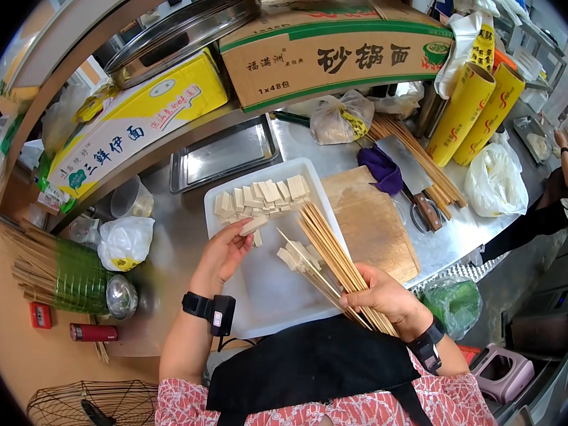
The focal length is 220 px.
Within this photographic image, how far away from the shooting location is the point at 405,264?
47.1 cm

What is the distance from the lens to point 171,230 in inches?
27.13

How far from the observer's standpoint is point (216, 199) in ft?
1.697

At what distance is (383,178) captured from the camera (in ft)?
1.792

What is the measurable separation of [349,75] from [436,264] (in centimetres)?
51.8

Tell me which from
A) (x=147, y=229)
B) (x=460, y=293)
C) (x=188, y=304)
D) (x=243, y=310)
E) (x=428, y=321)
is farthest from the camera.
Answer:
(x=460, y=293)

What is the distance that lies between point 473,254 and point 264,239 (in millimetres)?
685

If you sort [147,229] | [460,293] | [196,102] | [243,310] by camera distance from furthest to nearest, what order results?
1. [460,293]
2. [147,229]
3. [243,310]
4. [196,102]

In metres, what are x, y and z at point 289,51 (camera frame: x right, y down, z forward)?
(0.005, -0.251, 0.271)

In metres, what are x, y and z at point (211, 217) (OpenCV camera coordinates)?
(-0.171, 0.009, 0.494)

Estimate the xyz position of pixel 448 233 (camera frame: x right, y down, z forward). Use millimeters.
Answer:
(495, 58, 519)

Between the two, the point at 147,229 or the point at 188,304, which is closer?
the point at 188,304

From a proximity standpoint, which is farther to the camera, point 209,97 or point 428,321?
point 209,97

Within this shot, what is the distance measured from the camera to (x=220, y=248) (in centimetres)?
36.7

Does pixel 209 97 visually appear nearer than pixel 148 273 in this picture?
Yes

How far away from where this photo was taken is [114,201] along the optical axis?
613 millimetres

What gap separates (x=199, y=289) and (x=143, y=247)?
0.389 metres

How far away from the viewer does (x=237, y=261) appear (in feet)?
1.314

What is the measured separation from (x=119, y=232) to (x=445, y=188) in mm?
979

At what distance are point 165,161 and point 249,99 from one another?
0.563m

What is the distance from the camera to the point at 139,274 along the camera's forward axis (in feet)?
2.039

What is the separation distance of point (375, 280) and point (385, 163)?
1.304 ft

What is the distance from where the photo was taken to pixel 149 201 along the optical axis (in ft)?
2.256
